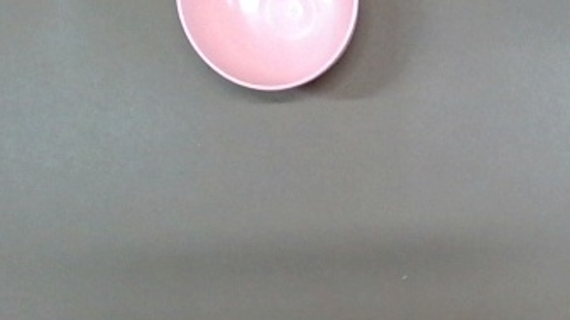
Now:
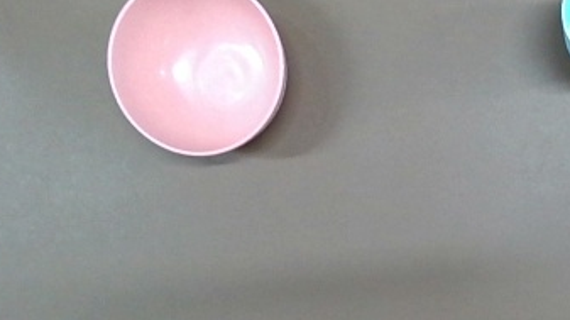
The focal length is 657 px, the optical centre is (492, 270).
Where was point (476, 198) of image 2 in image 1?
[544, 152]
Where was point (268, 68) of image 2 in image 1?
[337, 3]
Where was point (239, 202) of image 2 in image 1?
[299, 142]
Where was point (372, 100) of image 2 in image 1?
[443, 43]
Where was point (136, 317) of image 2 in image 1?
[188, 255]
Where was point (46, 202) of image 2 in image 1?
[103, 132]
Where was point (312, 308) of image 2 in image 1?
[368, 256]
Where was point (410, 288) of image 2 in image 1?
[469, 241]
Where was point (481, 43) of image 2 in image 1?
out of view
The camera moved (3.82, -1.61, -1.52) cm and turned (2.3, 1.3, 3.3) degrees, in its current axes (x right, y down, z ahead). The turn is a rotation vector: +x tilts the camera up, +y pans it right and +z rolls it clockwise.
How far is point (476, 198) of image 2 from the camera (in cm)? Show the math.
Match in image 1: (544, 152)
Lens distortion: small
Without the rotation = (544, 152) rotated by (-2.3, -1.3, -3.3) degrees = (523, 177)
Disparity in x = 523 - 476 = 47 px
Pixels from centre = 523 - 492 = 31 px
Depth = (focal length · move right - pixels from centre · move ahead) / disparity = (657 · 3.82 - 31 · (-1.52)) / 47 = (2509.74 - (-47.12)) / 47 = 2556.86 / 47 = 54.4 cm
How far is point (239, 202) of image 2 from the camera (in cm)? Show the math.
Match in image 1: (299, 142)
Lens distortion: small
Without the rotation = (299, 142) rotated by (-2.3, -1.3, -3.3) degrees = (278, 180)
Disparity in x = 278 - 239 = 39 px
Pixels from centre = 278 - 492 = -214 px
Depth = (focal length · move right - pixels from centre · move ahead) / disparity = (657 · 3.82 - (-214) · (-1.52)) / 39 = (2509.74 - 325.28) / 39 = 2184.46 / 39 = 56.0 cm
